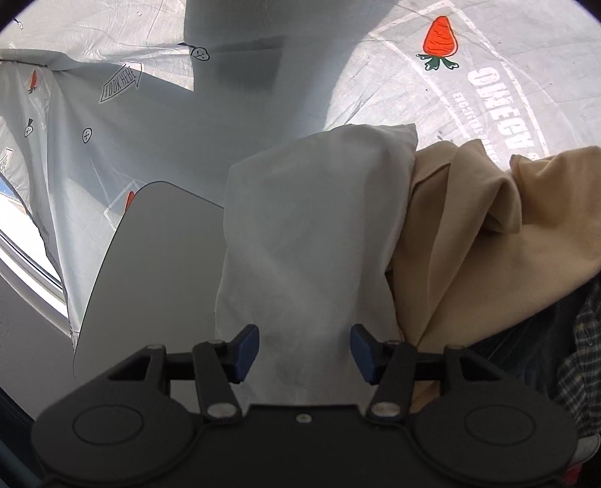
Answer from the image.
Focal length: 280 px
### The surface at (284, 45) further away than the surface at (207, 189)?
Nope

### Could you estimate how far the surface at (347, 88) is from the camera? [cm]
~24.5 centimeters

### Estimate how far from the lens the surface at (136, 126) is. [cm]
~29.6 centimeters

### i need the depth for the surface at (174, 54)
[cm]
~24.3 centimeters

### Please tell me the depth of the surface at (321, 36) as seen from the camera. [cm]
~19.4 centimeters

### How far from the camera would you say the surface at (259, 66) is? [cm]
~24.9 centimeters

